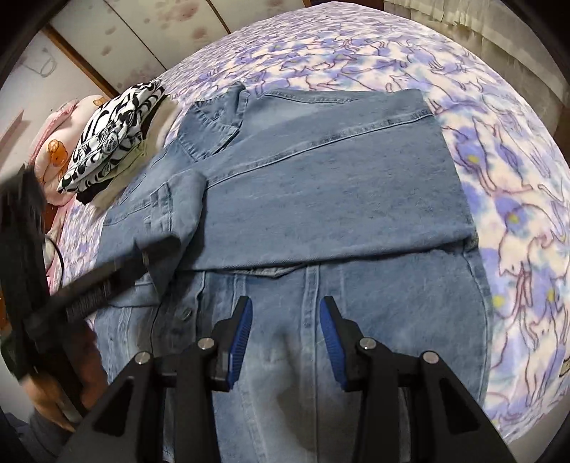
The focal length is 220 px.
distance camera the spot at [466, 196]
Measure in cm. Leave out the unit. 15.5
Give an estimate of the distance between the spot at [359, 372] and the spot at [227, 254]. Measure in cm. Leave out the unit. 17.3
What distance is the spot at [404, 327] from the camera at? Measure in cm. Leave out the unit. 13.6
